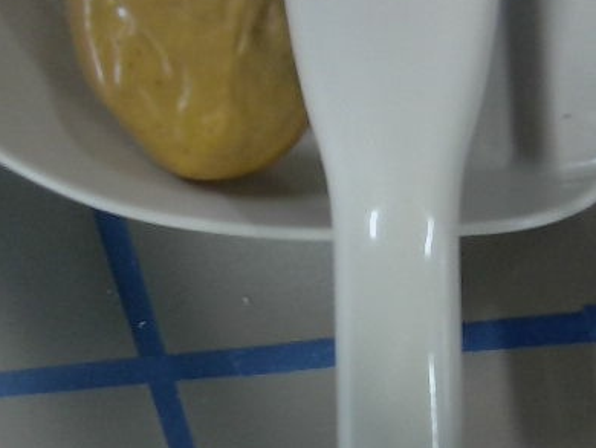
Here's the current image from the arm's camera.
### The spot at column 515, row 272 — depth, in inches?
8.0 inches.

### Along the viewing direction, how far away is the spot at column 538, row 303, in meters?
0.203 meters.

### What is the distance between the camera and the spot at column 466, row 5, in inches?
4.8 inches.

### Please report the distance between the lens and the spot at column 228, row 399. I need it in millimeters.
244 millimeters.

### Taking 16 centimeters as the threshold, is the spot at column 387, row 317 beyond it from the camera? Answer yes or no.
No.

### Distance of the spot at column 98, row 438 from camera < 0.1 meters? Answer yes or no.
No.

